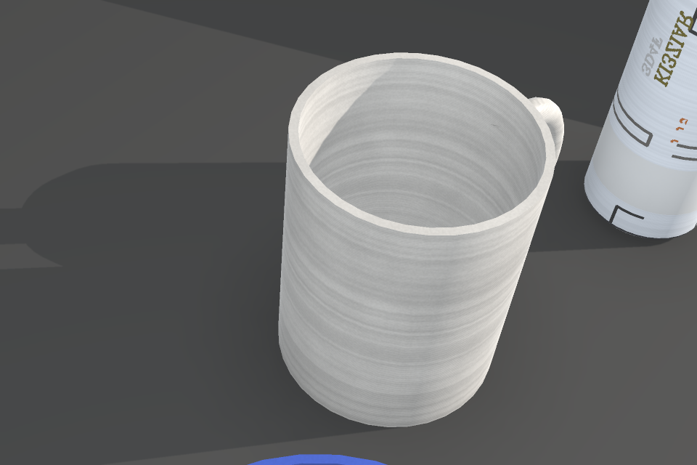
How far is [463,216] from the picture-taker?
14.61 inches

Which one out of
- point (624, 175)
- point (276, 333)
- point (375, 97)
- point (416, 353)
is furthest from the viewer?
point (624, 175)

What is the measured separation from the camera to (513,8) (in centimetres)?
53.3

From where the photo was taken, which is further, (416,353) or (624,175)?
(624,175)

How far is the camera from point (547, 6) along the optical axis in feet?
1.76

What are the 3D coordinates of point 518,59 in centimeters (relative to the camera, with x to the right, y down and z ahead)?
(8.7, -8.9, 50.3)

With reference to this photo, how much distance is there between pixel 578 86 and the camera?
0.49 metres

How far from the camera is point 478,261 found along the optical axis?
289 mm

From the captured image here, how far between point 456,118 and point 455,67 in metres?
0.02

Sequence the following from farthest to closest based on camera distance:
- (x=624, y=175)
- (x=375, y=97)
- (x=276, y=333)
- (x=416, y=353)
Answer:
(x=624, y=175) → (x=276, y=333) → (x=375, y=97) → (x=416, y=353)

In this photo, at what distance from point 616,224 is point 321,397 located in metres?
0.15

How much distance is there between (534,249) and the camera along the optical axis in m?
0.41

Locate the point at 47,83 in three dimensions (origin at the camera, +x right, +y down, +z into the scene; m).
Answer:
(-0.141, -0.070, 0.460)

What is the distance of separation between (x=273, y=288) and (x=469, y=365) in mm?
91

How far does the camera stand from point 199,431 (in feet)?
1.13

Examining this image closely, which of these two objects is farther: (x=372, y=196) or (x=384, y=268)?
(x=372, y=196)

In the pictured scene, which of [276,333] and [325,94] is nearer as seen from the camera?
[325,94]

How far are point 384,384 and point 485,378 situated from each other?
54 millimetres

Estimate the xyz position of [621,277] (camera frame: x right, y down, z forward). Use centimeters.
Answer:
(11.4, 1.9, 40.8)

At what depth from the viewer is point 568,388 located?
36.9 centimetres

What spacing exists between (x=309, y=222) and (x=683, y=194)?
0.592 feet

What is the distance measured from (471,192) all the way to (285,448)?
0.11 metres

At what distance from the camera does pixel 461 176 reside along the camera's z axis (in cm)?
36.0
